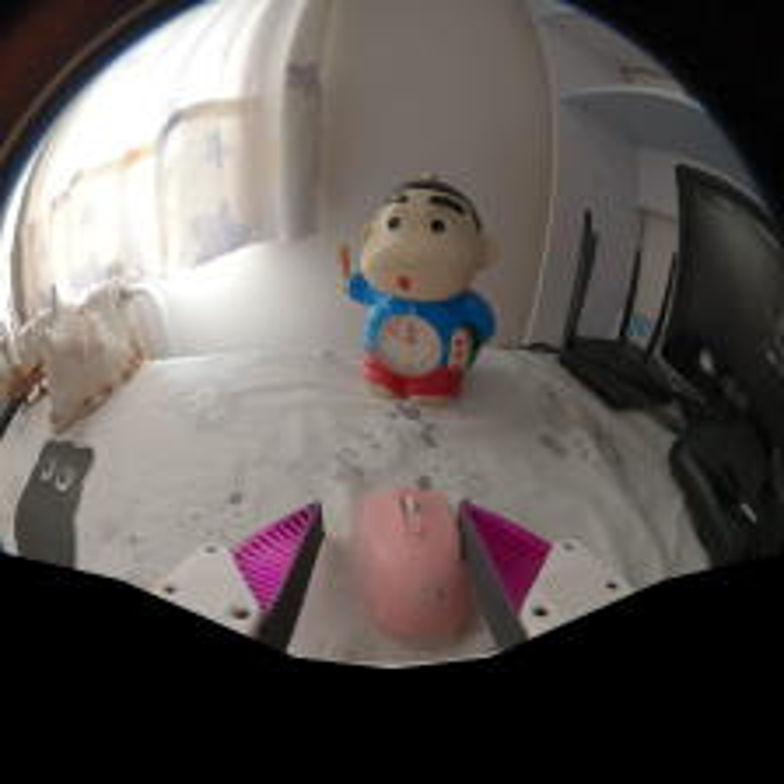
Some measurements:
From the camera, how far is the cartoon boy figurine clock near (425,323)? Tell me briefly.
The depth of the cartoon boy figurine clock near (425,323) is 10.7 in.

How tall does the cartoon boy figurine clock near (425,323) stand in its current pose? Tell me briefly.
The cartoon boy figurine clock near (425,323) stands 8.2 in high.

